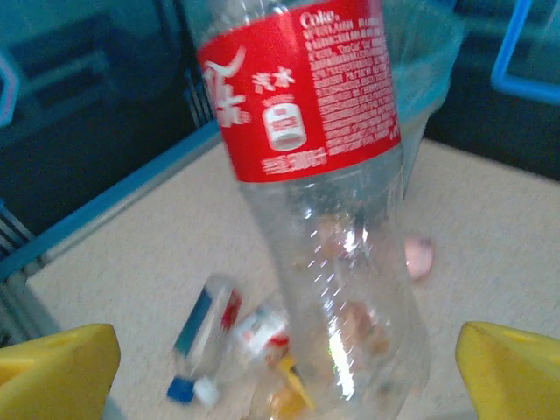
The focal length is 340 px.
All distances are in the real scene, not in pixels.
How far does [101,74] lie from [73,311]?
421 millimetres

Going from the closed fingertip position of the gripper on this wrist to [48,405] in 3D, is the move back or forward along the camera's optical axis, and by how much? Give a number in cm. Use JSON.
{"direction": "back", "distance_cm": 2.5}

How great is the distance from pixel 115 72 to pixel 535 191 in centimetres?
79.2

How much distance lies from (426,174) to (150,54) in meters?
0.591

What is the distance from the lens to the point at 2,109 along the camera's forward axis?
0.538m

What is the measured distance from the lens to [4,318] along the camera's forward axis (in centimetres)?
53.4

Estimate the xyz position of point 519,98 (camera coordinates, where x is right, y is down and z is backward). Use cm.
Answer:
(38.9, -18.8, -55.4)

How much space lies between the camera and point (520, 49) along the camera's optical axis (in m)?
0.514

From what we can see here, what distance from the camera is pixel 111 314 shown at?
20.24 inches

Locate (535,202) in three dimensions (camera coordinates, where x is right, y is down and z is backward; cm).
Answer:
(42.6, -1.8, -56.9)

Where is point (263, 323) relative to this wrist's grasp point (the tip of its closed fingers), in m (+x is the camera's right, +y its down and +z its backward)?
(-0.022, 0.097, -0.319)

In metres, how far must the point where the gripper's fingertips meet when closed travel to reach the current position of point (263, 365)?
0.379

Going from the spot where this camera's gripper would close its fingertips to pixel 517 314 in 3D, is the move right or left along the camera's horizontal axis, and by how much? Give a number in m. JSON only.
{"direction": "right", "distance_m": 0.310}

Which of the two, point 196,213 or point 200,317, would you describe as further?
point 196,213

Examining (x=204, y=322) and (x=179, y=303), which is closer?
(x=204, y=322)

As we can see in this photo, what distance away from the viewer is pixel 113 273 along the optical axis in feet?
1.860

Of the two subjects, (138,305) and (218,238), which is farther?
(218,238)

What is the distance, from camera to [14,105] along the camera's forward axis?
0.548 meters

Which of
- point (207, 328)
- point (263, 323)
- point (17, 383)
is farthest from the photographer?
point (207, 328)

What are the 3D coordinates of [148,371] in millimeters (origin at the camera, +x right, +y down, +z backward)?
(-176, 209, -450)

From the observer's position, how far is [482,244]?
1.727 ft

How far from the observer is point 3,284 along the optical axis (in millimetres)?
594

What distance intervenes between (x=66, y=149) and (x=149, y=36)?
10.59 inches

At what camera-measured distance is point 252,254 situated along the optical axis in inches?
22.18

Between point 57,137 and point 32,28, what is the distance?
0.176 meters

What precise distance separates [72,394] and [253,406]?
1.251 feet

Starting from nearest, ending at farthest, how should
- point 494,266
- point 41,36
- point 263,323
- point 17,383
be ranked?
1. point 17,383
2. point 263,323
3. point 494,266
4. point 41,36
